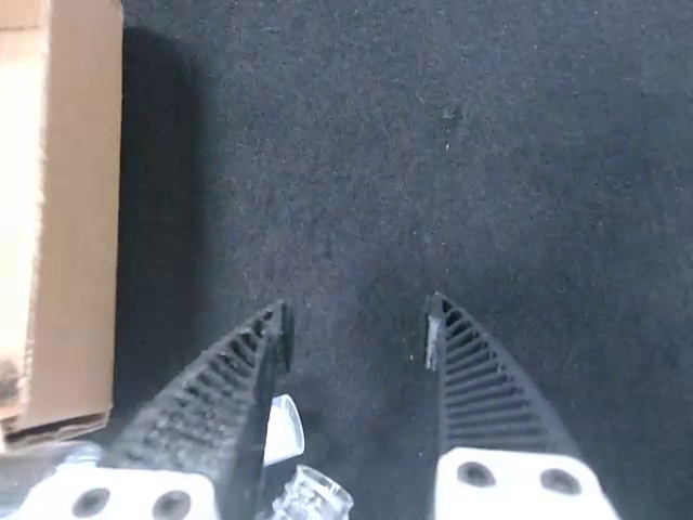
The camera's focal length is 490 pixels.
1. Tell me the distance from the camera to the surface at x=383, y=495.
[a] 11.6in [b] 6.4in [c] 38.6in [d] 21.2in
b
2. From the viewpoint of this shot, is the surface at x=395, y=86 under 20in away?
[a] Yes [b] No
a
3. How far is the surface at x=513, y=276 from where the picture was taken?
[a] 7.0in [b] 3.5in
a
4. How far back from the lens is the surface at x=151, y=112?
[a] 18.3in [b] 7.6in [c] 11.8in [d] 28.3in
b
5. From this vantage point, how far off is the surface at x=574, y=37?
[a] 16.3in [b] 1.9in [c] 8.0in [d] 3.9in
c
